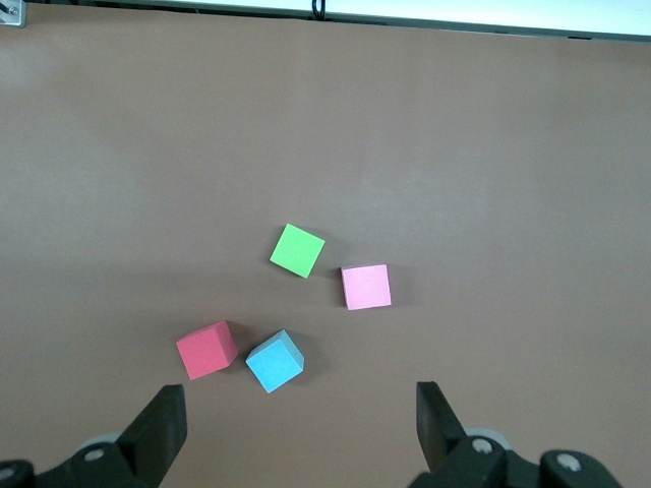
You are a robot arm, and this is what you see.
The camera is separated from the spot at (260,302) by 62.3 cm.
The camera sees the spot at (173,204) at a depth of 62.1 cm.
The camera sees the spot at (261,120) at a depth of 61.8 cm.
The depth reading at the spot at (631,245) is 61.6 cm.
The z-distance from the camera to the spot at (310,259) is 56.0 cm.
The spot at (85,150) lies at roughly 62.0 cm from the camera.
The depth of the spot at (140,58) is 61.7 cm.
